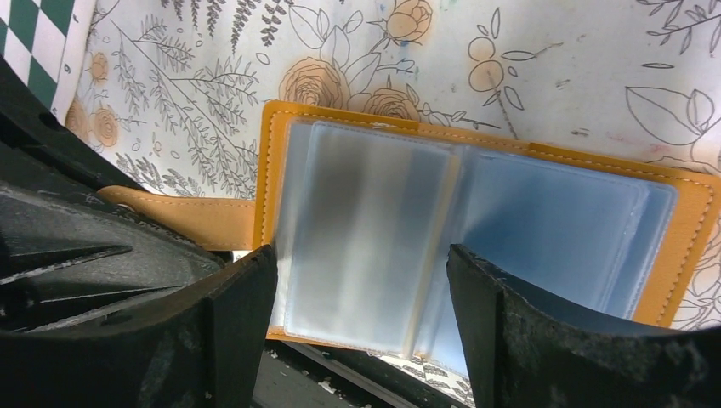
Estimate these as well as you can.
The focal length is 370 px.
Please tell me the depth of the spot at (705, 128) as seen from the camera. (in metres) 0.112 meters
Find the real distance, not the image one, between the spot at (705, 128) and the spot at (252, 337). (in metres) 0.156 meters
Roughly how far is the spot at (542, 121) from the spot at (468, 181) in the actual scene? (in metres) 0.034 meters
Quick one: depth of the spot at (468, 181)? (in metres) 0.134 meters
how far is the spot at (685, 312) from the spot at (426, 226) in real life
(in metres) 0.092 meters
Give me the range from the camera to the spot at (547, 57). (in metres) 0.128 meters
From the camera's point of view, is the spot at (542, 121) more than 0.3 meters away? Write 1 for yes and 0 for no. 0
